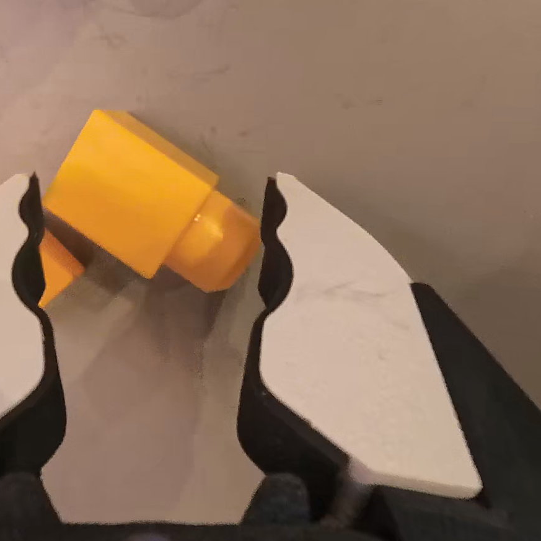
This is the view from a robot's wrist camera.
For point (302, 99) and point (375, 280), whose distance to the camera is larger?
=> point (302, 99)
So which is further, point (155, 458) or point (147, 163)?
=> point (155, 458)
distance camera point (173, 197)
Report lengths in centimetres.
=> 13.0
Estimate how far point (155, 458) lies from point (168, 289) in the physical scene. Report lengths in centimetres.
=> 6.5
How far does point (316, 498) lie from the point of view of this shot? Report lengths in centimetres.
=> 7.4
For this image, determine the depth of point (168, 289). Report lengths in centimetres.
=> 16.9
